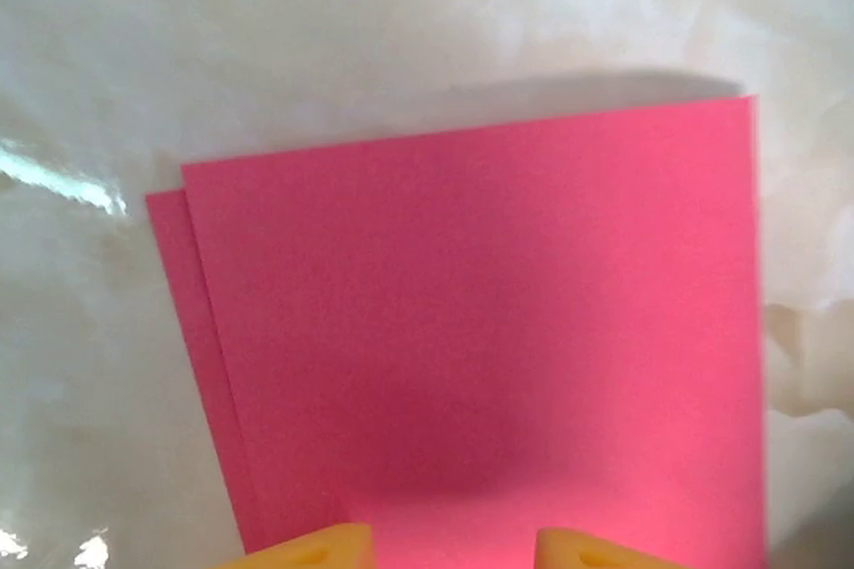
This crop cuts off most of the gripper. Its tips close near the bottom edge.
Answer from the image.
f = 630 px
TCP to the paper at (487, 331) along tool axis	0.022 m.
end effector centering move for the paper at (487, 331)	0.005 m right, 0.027 m up.
